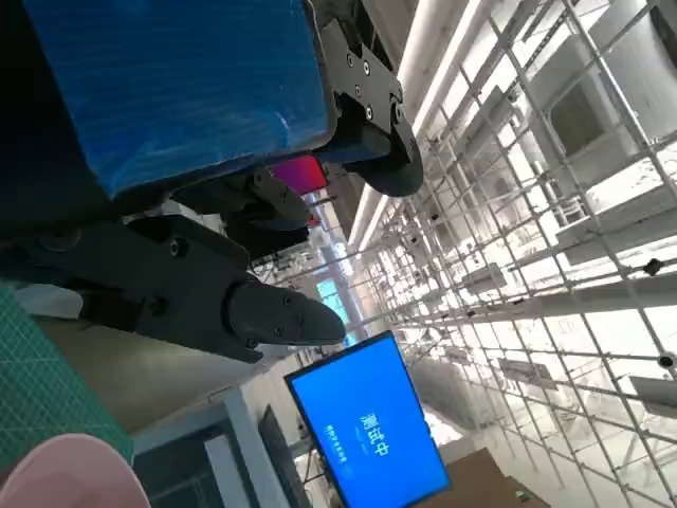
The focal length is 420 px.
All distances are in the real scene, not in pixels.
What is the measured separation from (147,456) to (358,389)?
517 millimetres

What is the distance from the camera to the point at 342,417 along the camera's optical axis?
1.07m

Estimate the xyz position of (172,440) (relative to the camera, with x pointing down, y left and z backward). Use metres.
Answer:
(0.419, 0.374, -0.939)

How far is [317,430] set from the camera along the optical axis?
3.482ft

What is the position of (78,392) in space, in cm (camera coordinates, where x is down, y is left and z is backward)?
(15.5, 29.6, -47.1)

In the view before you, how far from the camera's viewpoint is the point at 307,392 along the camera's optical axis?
41.80 inches

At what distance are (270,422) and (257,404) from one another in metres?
0.09

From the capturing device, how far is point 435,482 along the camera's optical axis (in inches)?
43.49

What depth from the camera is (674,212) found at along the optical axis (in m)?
2.39

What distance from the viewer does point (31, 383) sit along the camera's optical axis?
1.308ft

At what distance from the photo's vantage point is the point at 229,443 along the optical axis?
95.2 centimetres

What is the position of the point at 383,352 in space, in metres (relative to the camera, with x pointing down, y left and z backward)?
(0.257, -0.124, -1.110)

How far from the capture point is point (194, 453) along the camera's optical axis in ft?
3.07

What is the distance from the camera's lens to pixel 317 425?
106.2 cm
